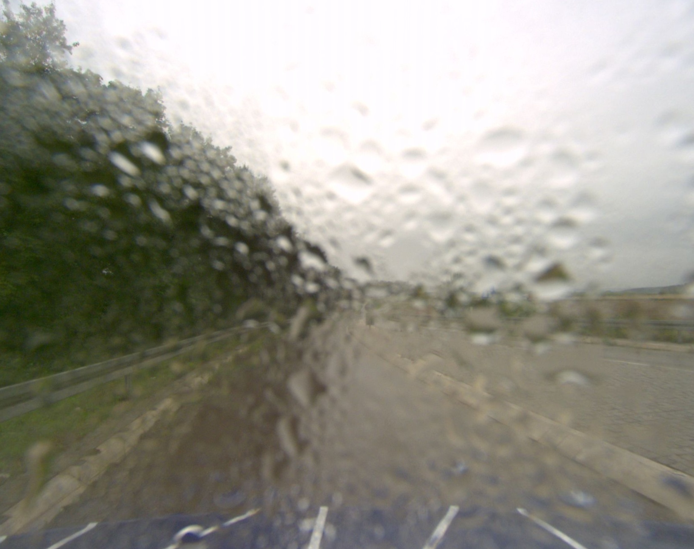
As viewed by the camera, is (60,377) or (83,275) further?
(83,275)

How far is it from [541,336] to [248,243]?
1993cm

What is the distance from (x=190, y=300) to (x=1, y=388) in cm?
898

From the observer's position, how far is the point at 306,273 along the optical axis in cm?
5779

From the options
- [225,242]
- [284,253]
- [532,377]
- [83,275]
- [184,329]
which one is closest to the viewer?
[532,377]

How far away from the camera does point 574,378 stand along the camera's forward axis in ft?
22.7

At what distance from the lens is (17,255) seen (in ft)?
34.0

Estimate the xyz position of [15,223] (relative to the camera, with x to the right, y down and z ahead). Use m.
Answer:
(-9.10, -1.40, 10.20)

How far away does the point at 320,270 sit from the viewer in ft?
200

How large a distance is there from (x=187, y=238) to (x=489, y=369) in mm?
15687

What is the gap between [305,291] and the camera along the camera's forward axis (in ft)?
189

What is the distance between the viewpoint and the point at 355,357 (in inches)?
486

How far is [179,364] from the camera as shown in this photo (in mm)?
9826

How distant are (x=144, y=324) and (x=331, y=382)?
350 inches

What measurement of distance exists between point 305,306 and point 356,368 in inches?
1943

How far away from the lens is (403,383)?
7936 millimetres

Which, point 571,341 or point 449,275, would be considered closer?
point 571,341

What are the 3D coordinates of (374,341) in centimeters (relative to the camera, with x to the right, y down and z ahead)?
(103, 270, 1537)

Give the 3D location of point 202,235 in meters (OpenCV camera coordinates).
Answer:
(-7.55, -1.99, 19.77)

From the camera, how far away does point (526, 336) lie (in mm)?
18076

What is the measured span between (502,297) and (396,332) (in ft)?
61.8

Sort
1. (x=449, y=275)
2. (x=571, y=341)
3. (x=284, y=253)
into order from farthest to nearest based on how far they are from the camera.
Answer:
1. (x=449, y=275)
2. (x=284, y=253)
3. (x=571, y=341)

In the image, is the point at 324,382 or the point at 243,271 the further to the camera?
the point at 243,271
